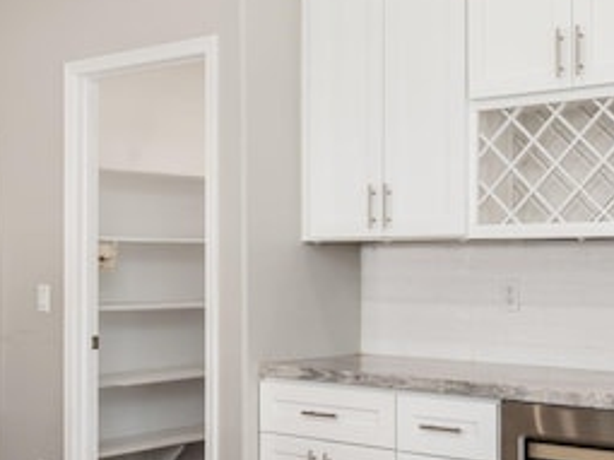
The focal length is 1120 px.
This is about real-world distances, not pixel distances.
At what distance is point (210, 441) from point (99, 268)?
1516 millimetres

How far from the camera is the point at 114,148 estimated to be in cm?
557

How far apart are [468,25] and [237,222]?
1081mm

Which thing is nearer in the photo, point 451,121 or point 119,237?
point 451,121

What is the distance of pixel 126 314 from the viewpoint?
5.65 m

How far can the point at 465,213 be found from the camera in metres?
3.87

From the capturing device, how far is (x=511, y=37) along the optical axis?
375 centimetres

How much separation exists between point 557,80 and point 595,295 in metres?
0.78

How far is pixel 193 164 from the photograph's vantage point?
597 cm

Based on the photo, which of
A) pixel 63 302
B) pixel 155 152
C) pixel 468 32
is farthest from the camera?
pixel 155 152

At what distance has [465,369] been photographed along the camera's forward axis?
154 inches

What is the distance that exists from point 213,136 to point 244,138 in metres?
0.15

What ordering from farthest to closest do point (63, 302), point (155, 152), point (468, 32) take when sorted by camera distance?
point (155, 152) → point (63, 302) → point (468, 32)

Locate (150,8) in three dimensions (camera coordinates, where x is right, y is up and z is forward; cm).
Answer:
(-62, 88, 442)

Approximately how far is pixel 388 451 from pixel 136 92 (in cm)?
268

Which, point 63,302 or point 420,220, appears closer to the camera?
point 420,220

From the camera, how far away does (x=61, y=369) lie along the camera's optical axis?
15.6ft

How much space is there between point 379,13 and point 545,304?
1.21m

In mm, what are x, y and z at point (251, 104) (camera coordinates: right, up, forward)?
(-206, 461, 4116)

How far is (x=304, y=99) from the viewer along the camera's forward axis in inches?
170

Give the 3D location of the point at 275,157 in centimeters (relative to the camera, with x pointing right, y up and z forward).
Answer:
(-12, 27, 422)

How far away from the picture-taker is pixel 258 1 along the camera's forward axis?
164 inches

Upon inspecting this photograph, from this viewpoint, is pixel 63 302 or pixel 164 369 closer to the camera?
pixel 63 302
